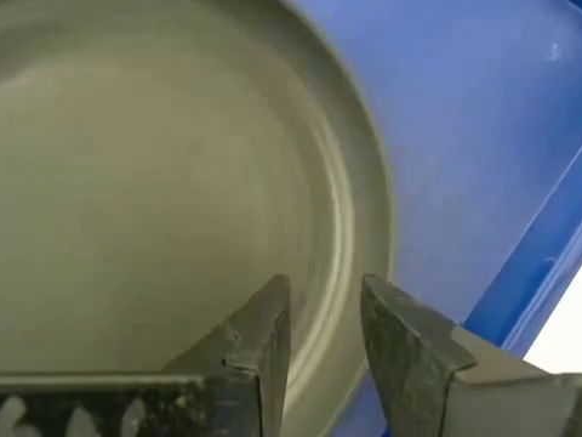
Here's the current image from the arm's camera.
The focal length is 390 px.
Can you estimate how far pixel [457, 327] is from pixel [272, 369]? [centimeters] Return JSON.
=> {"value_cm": 3.6}
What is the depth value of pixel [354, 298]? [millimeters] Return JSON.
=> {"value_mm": 190}
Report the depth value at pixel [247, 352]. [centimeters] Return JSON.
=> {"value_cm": 6.3}
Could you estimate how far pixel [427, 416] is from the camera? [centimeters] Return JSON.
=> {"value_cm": 6.6}
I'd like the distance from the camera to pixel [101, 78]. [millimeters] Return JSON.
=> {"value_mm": 195}
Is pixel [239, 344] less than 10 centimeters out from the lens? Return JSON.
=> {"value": true}
